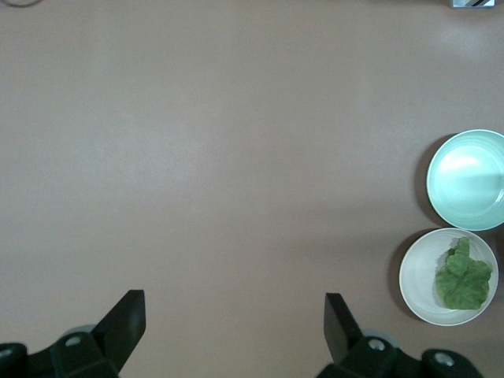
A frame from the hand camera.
A grasp on the lettuce requires a jaw opening of about 11.2 centimetres.
The depth of the blue plate is 60.8 centimetres.
